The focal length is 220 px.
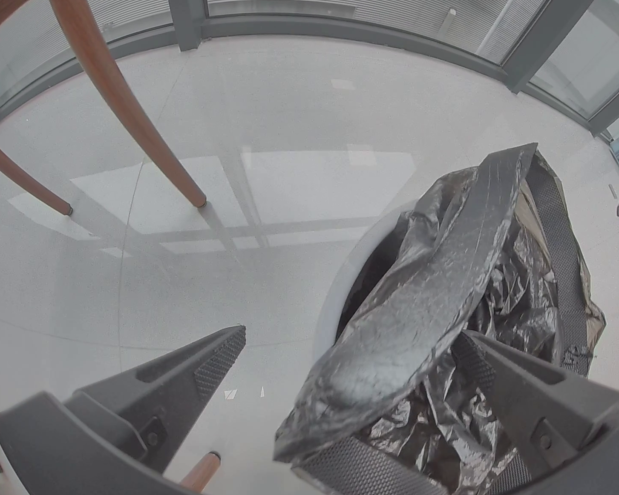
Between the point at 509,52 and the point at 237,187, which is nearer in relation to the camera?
the point at 237,187

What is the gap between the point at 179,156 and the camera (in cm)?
41.2

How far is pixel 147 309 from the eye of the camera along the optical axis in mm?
328

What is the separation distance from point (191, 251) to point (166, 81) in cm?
54.0

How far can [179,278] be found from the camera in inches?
13.67

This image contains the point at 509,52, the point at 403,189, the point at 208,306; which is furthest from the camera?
the point at 509,52

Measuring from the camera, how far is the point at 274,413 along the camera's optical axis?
29.8cm

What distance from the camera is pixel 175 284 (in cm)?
34.4

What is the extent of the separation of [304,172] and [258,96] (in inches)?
10.32

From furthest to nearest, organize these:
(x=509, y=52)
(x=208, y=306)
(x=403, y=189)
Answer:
(x=509, y=52)
(x=403, y=189)
(x=208, y=306)

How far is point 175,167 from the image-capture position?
0.916 feet

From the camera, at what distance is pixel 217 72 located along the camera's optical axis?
498mm

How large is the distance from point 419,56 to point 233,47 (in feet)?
2.34

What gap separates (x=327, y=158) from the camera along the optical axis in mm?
431

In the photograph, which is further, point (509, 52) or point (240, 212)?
point (509, 52)

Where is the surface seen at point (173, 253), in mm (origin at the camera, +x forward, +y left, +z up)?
(358, 234, -13)

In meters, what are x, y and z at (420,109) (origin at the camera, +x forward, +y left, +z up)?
(0.512, -0.313, 0.398)

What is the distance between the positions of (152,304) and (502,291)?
0.45 meters

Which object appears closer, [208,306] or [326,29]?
[208,306]

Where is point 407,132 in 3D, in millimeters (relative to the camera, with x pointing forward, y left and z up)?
(476, -243, 290)

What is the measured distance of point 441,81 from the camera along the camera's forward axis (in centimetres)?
58.1

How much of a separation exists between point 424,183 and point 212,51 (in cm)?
76.8

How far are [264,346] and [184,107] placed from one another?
55.9cm
